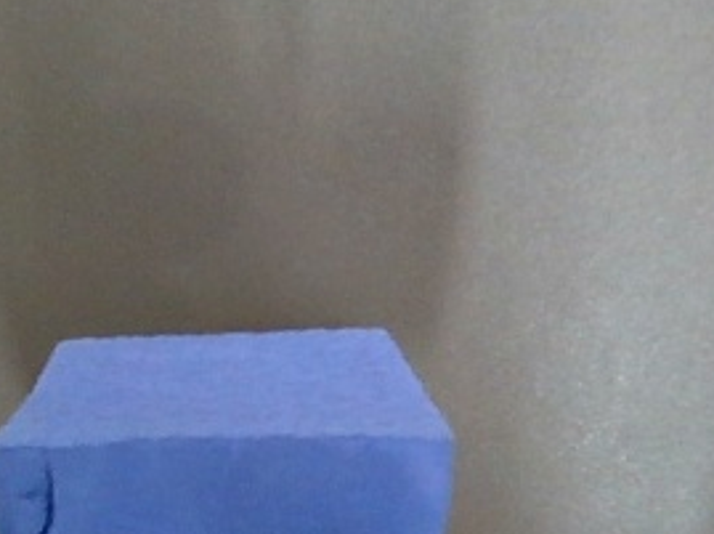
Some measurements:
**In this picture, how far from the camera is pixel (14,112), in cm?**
It's roughly 19.1 cm from the lens.

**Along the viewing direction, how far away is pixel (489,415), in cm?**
About 20.3 cm from the camera.

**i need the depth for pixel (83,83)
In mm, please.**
Approximately 190 mm.

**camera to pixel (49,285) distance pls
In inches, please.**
7.8 in or so.

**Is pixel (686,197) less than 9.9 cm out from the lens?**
no

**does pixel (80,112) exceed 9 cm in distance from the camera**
yes

